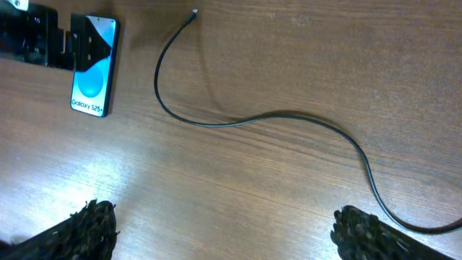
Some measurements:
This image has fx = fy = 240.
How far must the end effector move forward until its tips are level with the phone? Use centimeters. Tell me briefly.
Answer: The phone is 30.2 centimetres ahead.
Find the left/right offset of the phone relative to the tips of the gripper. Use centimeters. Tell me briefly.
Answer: Around 23.3 centimetres to the left.
